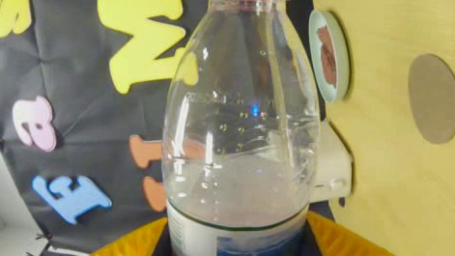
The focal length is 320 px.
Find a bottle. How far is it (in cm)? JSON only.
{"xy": [241, 137], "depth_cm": 9.5}
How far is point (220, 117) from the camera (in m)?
0.10
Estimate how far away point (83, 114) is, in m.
1.04
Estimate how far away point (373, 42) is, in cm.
42.4
